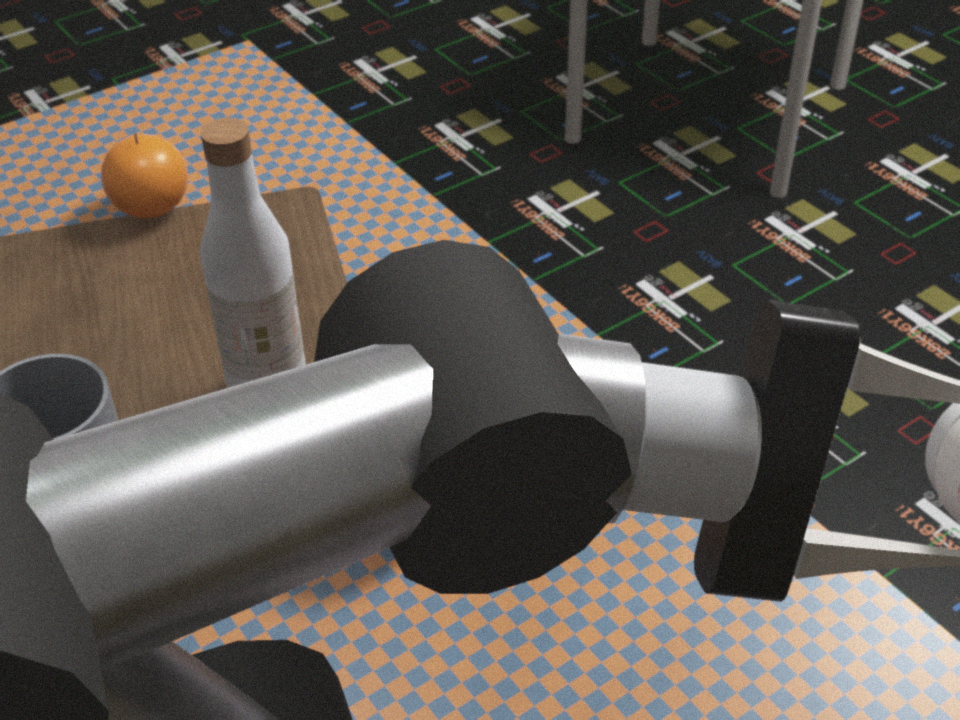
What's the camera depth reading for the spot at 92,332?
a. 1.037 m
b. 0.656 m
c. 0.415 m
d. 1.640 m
a

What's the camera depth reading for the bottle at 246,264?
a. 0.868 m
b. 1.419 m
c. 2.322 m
a

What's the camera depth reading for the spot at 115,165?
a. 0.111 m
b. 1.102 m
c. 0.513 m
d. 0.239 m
b

